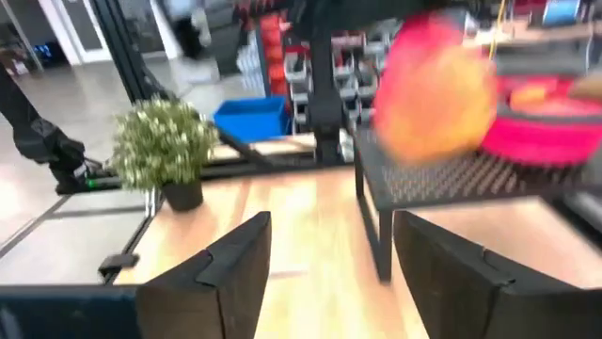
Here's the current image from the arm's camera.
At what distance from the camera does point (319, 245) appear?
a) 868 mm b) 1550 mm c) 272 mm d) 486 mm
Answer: d
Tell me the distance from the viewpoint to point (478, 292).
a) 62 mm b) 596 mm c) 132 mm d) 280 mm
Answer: a
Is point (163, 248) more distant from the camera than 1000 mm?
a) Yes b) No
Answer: b
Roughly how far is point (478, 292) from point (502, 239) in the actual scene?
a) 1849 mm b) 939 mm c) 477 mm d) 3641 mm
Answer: c
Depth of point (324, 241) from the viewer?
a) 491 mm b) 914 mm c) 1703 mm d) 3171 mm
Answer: a
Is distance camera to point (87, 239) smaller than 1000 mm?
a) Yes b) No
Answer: b
